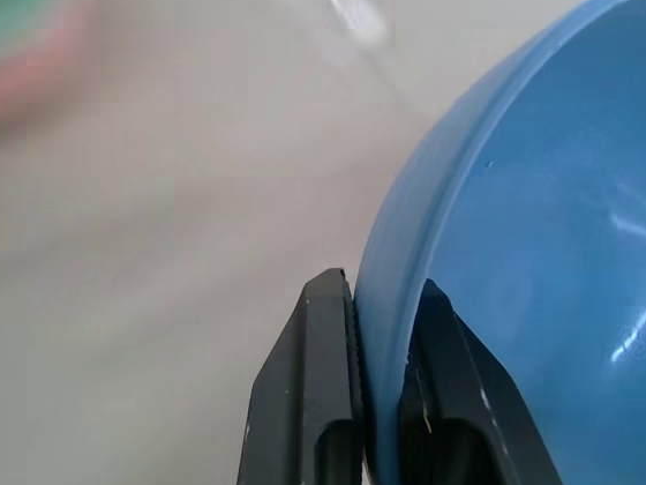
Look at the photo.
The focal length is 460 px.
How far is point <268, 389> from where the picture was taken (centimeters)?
6.3 cm

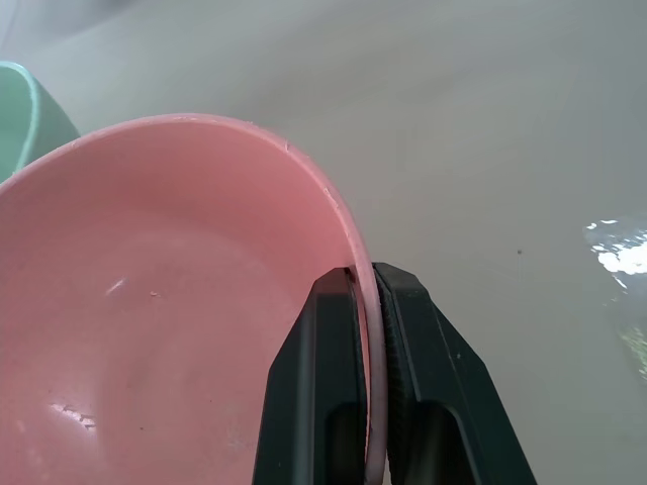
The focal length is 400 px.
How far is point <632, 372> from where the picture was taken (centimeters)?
11.4 cm

